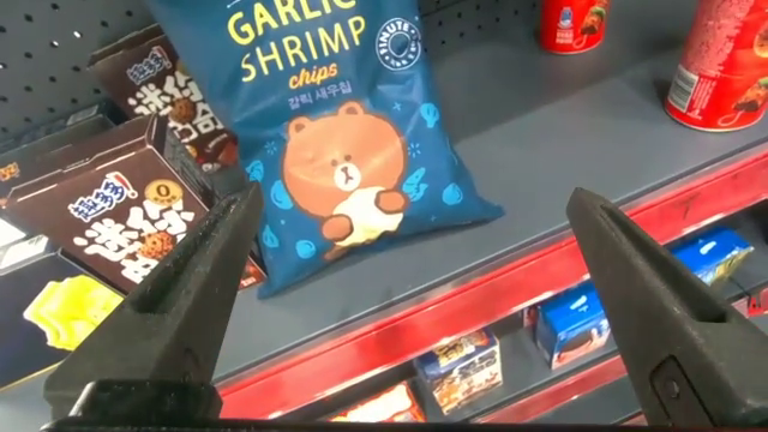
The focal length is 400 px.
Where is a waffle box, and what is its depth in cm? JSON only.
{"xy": [460, 367], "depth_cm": 52.5}
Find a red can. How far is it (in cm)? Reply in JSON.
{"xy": [574, 35], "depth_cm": 41.4}
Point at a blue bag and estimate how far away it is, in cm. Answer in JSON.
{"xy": [307, 67], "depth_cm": 27.1}
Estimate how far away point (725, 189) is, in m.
0.30
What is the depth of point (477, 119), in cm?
40.4
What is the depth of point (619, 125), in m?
0.35
